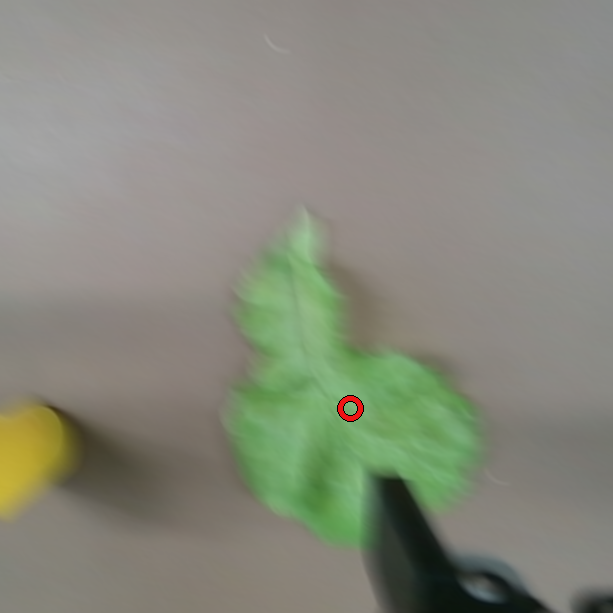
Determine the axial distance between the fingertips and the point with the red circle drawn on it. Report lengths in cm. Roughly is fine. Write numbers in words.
seventeen centimetres
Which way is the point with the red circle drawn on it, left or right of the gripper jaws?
right
